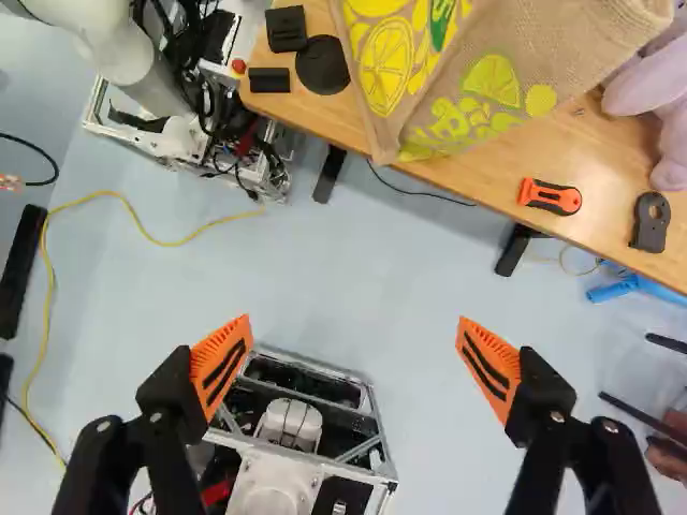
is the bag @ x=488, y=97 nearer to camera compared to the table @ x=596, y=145 Yes.
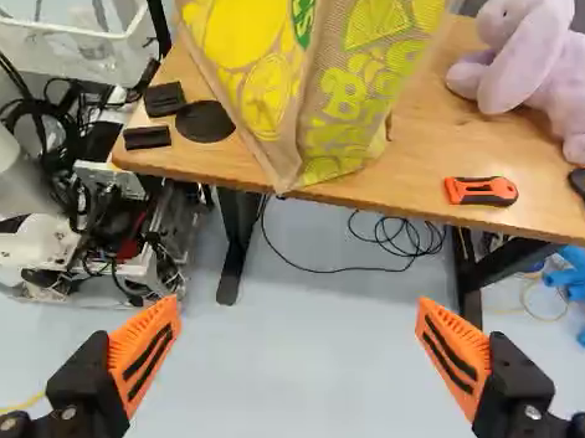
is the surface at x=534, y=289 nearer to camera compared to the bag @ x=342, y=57 No.
